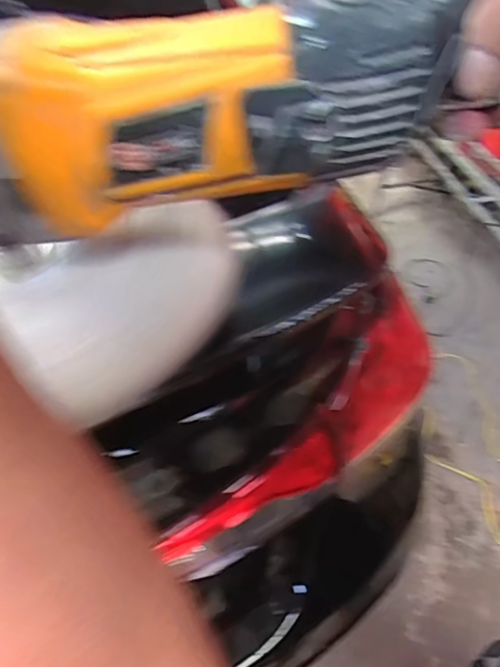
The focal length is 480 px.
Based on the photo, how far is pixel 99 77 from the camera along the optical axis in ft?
0.697

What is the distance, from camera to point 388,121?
202 millimetres

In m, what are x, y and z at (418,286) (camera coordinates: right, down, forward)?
(0.782, -0.217, 2.103)

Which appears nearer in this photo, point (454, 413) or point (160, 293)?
point (160, 293)

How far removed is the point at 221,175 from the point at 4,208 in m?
0.102

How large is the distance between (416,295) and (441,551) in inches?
42.73

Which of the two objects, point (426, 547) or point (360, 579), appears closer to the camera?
point (360, 579)

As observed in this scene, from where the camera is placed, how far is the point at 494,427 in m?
1.549

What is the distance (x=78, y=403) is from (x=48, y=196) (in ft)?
0.315

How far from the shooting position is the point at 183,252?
0.983 feet

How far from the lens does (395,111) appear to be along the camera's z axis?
19.9 cm

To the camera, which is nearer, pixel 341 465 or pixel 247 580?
pixel 341 465

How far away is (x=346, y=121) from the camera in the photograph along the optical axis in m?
0.202

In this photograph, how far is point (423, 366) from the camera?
71.3cm

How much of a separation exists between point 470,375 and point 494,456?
0.315 metres

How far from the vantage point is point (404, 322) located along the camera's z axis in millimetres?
675

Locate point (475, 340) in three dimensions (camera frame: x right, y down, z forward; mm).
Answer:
(945, 25, 1878)

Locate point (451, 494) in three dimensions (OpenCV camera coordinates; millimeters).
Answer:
(628, 492, 1392)

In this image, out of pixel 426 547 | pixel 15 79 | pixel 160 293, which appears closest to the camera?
pixel 15 79

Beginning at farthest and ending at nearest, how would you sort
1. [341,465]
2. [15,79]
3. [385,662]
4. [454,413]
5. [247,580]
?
[454,413] > [385,662] > [247,580] > [341,465] > [15,79]

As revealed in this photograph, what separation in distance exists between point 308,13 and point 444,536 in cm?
143.7

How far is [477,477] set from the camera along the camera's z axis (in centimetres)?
143.0

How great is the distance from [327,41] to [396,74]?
31mm
